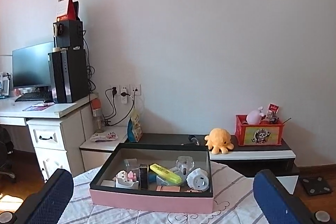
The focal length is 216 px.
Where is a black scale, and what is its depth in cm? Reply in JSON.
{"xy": [316, 186], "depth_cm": 138.4}
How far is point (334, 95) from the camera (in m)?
1.399
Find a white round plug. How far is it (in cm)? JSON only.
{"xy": [198, 179], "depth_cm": 47.9}
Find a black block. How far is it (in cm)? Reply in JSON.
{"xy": [144, 176], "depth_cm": 49.6}
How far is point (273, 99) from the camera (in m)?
1.512
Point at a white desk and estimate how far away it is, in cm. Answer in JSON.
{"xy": [33, 113], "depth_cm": 125.8}
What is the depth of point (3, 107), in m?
1.456
